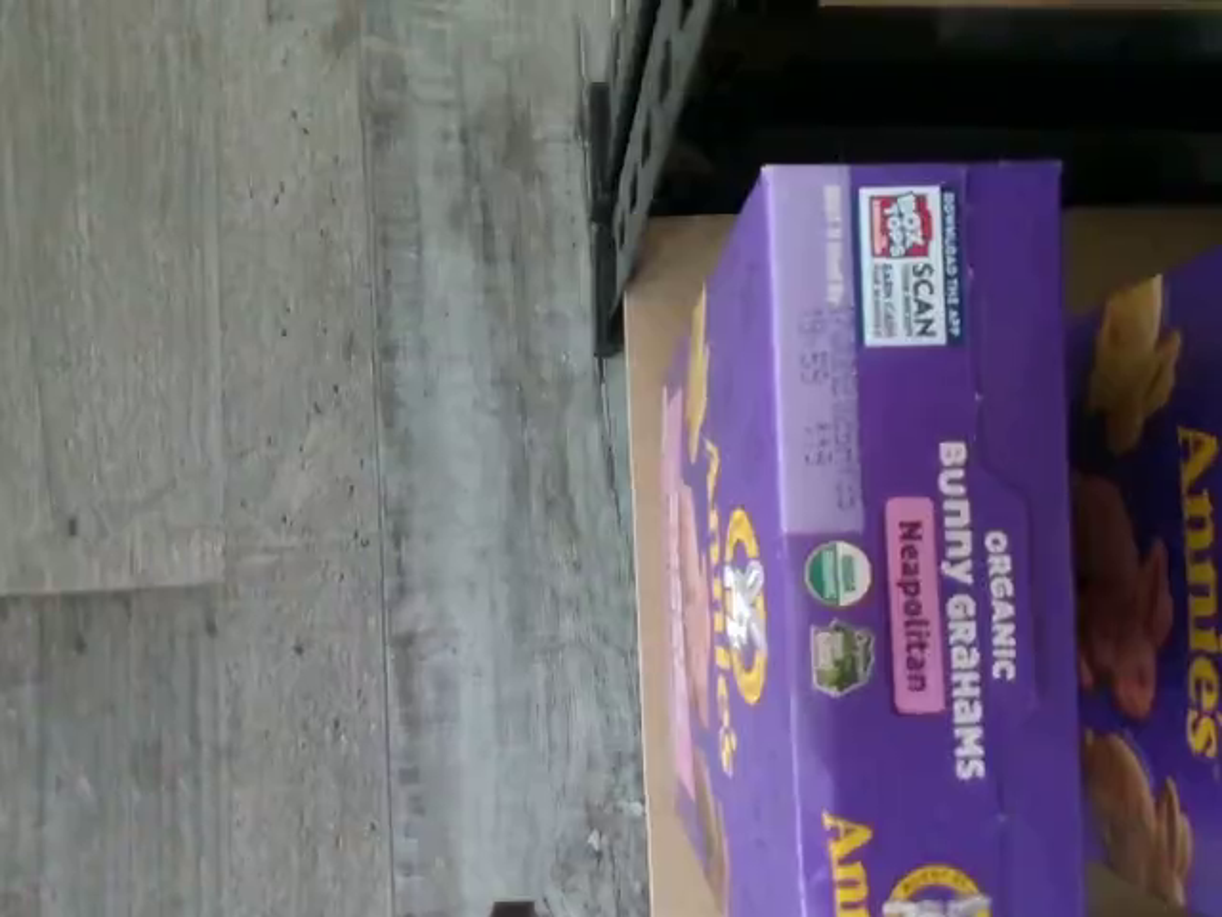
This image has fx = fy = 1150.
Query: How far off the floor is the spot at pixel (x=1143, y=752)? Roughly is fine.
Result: roughly 0.19 m
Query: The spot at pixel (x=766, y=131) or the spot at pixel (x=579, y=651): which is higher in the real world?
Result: the spot at pixel (x=766, y=131)
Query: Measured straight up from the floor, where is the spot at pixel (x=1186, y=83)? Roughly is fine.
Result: roughly 0.13 m
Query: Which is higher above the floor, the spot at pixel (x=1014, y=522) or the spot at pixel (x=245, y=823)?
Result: the spot at pixel (x=1014, y=522)
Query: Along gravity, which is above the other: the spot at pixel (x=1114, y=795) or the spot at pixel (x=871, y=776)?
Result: the spot at pixel (x=871, y=776)
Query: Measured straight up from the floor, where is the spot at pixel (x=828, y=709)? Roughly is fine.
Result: roughly 0.27 m
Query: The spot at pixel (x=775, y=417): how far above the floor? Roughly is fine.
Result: roughly 0.27 m
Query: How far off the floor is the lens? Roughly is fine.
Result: roughly 0.44 m
